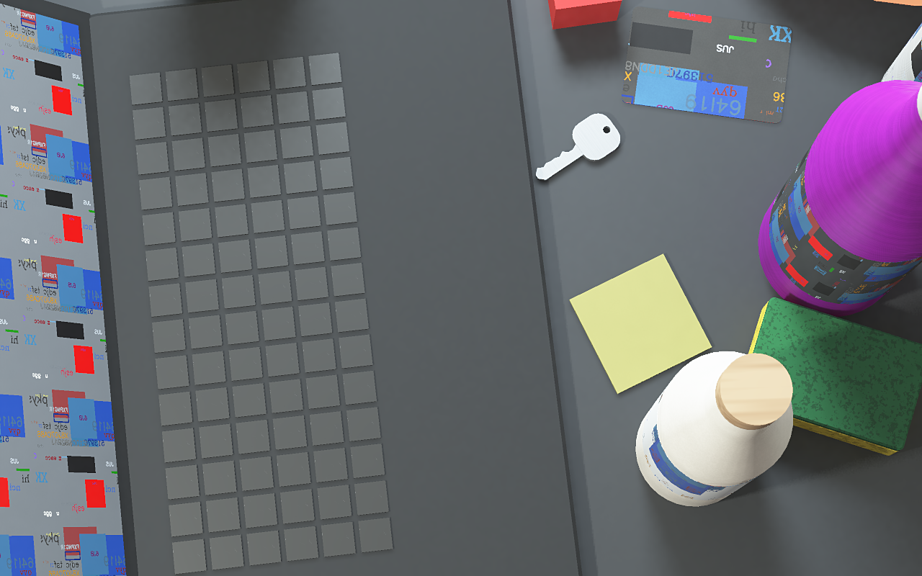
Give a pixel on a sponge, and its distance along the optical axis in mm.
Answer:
(843, 374), 1095 mm

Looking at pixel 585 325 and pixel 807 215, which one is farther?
pixel 585 325

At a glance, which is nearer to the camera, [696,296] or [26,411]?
[26,411]

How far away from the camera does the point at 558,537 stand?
3.597ft

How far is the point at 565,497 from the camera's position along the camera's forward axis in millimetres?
1100

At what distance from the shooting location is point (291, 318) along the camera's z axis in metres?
1.115

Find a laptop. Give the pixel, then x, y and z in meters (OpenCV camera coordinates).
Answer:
[274,295], at (-0.097, 0.004, 1.117)

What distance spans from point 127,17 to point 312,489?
270 millimetres

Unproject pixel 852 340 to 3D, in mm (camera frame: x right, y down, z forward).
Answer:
(199, 27, 1098)

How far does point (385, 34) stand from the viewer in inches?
45.03

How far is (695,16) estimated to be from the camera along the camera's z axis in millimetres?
1158

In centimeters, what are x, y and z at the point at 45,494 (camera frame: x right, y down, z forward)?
(-20.1, 10.0, 104.5)

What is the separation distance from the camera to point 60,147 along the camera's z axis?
1104mm

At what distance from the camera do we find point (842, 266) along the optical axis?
1.010 meters

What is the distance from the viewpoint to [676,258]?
113.5 cm

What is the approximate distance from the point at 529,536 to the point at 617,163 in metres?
0.204

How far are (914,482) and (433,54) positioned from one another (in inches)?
13.24

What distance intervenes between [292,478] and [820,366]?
0.275m
